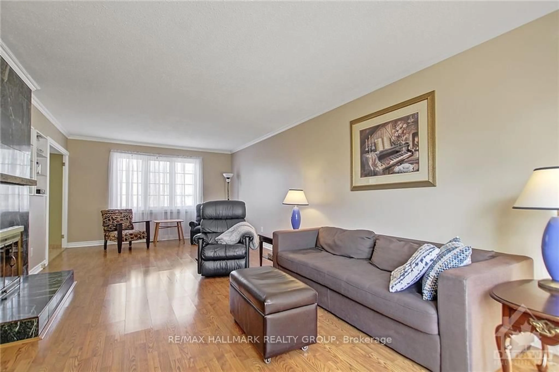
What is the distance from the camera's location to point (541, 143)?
1886mm

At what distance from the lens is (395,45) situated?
7.54 ft

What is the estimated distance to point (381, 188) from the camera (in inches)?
120

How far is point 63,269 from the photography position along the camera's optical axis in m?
3.98

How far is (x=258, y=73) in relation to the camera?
282 centimetres

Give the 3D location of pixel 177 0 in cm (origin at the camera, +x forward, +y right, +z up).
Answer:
(175, -69, 124)

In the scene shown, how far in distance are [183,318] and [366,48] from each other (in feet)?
9.65

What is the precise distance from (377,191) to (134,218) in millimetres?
5665

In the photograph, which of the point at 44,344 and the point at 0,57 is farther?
the point at 0,57

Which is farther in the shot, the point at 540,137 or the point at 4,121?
the point at 4,121

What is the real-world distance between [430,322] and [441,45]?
2.24 meters

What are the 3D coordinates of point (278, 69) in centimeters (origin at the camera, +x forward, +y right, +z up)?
(274, -1, 122)

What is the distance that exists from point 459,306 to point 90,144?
7.13 m

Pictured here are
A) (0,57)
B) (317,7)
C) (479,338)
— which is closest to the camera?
(479,338)

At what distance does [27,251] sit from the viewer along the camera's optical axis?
3168 millimetres

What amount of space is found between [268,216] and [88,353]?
3918 mm

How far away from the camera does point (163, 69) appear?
2.72 metres

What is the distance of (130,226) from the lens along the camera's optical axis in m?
5.86

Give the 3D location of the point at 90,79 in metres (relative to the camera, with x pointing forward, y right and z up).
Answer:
(2.95, -2.13, 1.20)

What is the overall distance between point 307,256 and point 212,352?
1423mm

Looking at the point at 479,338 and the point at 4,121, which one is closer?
the point at 479,338

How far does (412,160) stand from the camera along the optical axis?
2.73 metres

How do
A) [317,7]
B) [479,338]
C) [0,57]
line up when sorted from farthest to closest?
[0,57] → [317,7] → [479,338]
